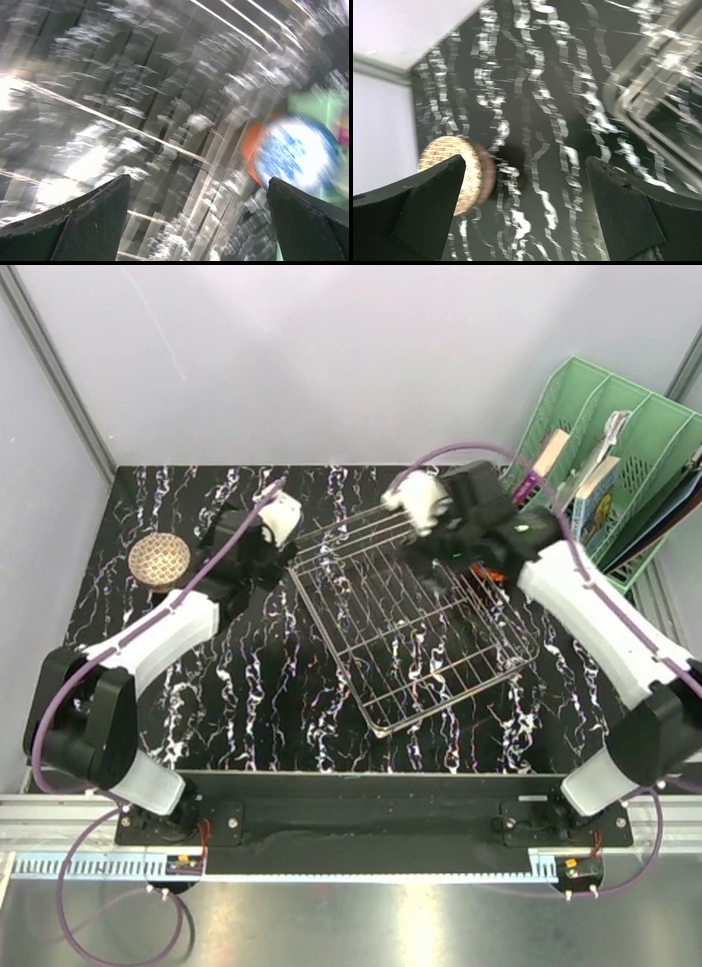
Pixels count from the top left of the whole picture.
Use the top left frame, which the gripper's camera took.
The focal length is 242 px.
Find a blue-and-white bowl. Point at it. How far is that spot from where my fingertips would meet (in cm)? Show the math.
Where the fingertips would meet: pixel (196, 181), depth ≈ 14.9 cm
Blue-and-white bowl: pixel (295, 153), depth ≈ 37.2 cm
Forward = object depth - fingertip depth = 37.2 - 14.9 = 22.3 cm
Right of the fingertips ≈ 15.1 cm
Down from the fingertips ≈ -1.3 cm
Distance = √(forward² + right² + down²) = √(22.3² + 15.1² + (-1.3)²) = 27.0 cm
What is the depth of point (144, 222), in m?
0.372
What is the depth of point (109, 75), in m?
0.327
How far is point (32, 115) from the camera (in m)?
0.306
